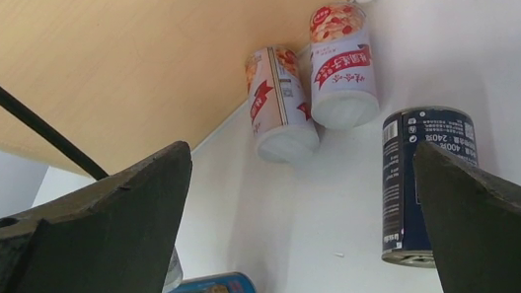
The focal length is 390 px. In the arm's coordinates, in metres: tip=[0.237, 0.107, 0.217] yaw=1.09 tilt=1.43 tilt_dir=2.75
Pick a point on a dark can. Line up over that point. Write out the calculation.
Dark can: at (446, 127)
Where the gripper would land: (416, 220)
Gap right in the picture ~ 0.029 m
Gap up in the picture ~ 0.065 m
Picture right, in the arm's axes = (cos(yaw), sin(yaw)) = (cos(1.09), sin(1.09)) = (0.462, 0.887)
Picture up, in the arm's axes = (-sin(yaw), cos(yaw)) = (-0.887, 0.462)
Move = gap right * picture right + gap up * picture up = 0.029 * (0.462, 0.887) + 0.065 * (-0.887, 0.462) = (-0.044, 0.056) m
Goal = tip + move = (0.237, 0.107) + (-0.044, 0.056) = (0.193, 0.163) m
Length of the move = sqrt((-0.044)**2 + 0.056**2) = 0.071 m
Lined up before moving (within 0.02 m)? 0.071 >= 0.02, so no
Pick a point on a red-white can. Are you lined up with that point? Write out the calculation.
Red-white can: at (343, 78)
Where the gripper would land: (416, 220)
Gap right in the picture ~ -0.054 m
Gap up in the picture ~ 0.140 m
Picture right, in the arm's axes = (cos(yaw), sin(yaw)) = (cos(1.09), sin(1.09)) = (0.462, 0.887)
Picture up, in the arm's axes = (-sin(yaw), cos(yaw)) = (-0.887, 0.462)
Move = gap right * picture right + gap up * picture up = -0.054 * (0.462, 0.887) + 0.140 * (-0.887, 0.462) = (-0.149, 0.017) m
Goal = tip + move = (0.237, 0.107) + (-0.149, 0.017) = (0.088, 0.124) m
Length of the move = sqrt((-0.149)**2 + 0.017**2) = 0.150 m
Lined up (within 0.02 m)? 0.150 >= 0.02, so no
